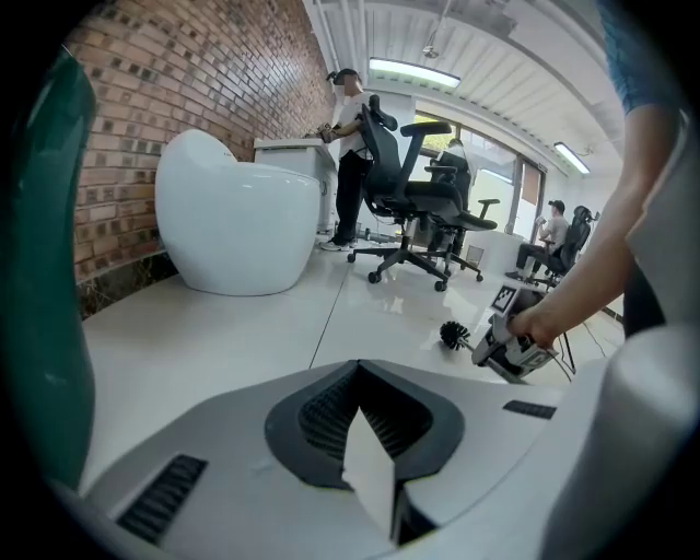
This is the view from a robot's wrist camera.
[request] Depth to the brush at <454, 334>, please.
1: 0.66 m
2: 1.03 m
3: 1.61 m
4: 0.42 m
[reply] 4
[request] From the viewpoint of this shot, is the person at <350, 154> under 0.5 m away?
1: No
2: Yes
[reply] 1
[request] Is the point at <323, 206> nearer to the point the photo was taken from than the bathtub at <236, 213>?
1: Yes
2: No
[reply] 2
